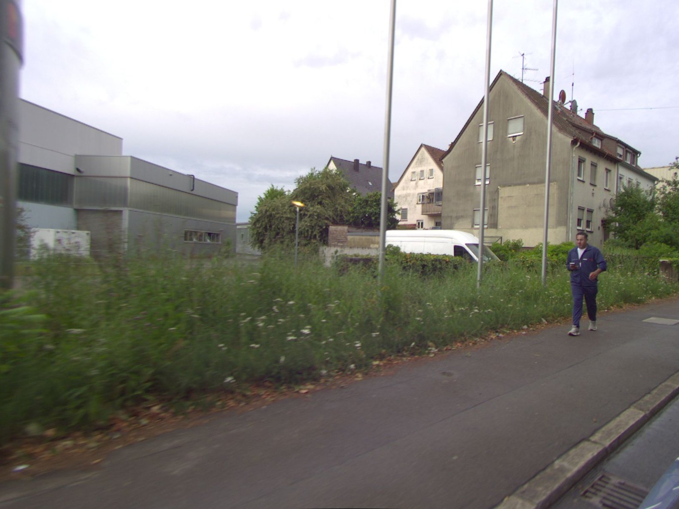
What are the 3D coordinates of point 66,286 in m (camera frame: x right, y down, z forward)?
(-3.08, 0.35, 4.86)

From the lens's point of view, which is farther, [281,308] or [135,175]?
[135,175]

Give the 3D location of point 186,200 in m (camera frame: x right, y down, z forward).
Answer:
(-17.38, -5.92, 48.34)

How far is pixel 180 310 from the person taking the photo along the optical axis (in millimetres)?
4642

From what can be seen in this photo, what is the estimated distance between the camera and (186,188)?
4803cm

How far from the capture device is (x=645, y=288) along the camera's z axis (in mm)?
12581

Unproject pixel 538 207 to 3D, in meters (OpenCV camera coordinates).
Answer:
(11.90, -2.70, 24.82)

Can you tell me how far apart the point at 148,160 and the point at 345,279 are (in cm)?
3975

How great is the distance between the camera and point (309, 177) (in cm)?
4000

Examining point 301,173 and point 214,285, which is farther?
point 301,173

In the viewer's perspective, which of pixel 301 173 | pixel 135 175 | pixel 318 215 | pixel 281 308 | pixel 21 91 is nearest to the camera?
pixel 21 91

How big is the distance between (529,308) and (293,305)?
475cm

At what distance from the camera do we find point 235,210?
6187cm

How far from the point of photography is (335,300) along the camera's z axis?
5713mm

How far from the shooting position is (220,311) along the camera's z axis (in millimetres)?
5484

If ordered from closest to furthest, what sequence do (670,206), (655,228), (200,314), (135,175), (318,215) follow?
(200,314) < (655,228) < (670,206) < (318,215) < (135,175)

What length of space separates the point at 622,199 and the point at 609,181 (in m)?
4.21

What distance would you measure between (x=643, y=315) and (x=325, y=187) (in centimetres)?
2828

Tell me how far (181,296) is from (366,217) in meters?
28.9

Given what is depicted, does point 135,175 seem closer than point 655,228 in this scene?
No

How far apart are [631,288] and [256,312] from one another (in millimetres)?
10392

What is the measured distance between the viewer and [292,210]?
34.8 meters

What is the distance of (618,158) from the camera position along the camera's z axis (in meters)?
27.8
